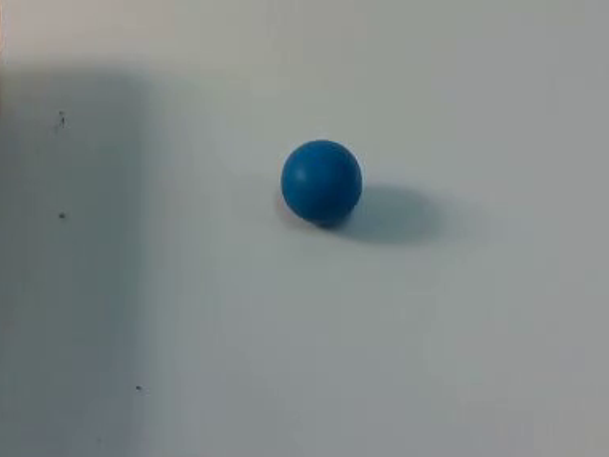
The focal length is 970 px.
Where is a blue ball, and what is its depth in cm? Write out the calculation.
Location: (319, 180)
Edges: (283, 162), (358, 200)
Span in pixels = sqrt((358 - 283)**2 + (200 - 162)**2) = 84 px
Actual span ~ 4.3 cm
Distance from the camera = focal length * actual span / span in pixels = 970 * 4.3 / 84 = 49.7 cm
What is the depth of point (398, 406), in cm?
44.8
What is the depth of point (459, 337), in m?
0.473
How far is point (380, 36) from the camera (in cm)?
62.9
